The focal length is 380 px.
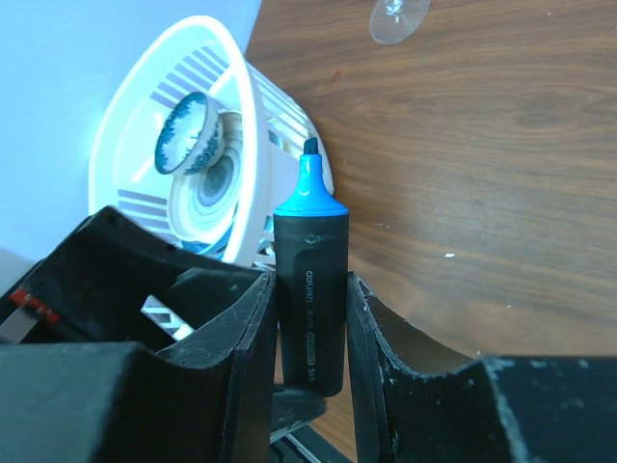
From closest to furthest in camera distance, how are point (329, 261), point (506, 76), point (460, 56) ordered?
point (329, 261) < point (506, 76) < point (460, 56)

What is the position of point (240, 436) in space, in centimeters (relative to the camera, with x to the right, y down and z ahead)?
(-1.4, 3.6, 6.7)

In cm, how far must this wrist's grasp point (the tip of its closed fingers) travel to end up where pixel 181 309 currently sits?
8.7

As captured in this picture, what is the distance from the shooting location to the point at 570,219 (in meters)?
0.294

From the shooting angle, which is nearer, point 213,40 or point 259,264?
point 259,264

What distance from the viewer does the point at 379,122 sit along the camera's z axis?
432mm

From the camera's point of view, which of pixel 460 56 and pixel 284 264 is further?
pixel 460 56

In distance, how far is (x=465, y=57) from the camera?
378 millimetres

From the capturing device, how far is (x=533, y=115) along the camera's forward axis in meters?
0.325

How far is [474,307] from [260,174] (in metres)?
0.216

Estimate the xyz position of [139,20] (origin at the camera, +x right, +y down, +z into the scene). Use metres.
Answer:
(-0.264, -0.324, 0.560)

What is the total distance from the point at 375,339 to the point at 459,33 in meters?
0.404

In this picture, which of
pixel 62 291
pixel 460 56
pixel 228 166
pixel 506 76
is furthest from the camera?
pixel 228 166

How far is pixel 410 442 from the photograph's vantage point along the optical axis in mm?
56

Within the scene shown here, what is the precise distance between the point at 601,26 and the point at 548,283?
213 mm

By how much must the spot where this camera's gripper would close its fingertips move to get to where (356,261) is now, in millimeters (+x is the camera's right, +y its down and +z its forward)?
(45, 9, 269)

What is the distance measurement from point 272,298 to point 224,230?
33.7cm

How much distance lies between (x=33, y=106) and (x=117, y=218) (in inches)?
17.79

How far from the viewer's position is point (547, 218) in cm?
30.5

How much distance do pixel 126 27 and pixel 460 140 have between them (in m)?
0.505

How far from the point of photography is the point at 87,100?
544 millimetres

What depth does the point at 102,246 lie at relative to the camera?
17.9 centimetres

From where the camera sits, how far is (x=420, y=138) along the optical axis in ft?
1.292

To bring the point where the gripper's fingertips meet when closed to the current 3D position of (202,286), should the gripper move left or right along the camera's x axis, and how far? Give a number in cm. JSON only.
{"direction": "left", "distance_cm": 5.6}

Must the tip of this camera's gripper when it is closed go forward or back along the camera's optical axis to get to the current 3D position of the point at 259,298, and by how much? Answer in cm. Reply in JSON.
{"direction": "back", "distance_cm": 3.6}

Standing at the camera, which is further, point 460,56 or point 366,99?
point 366,99

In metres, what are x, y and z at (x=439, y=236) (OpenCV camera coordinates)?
(0.117, -0.001, 0.361)
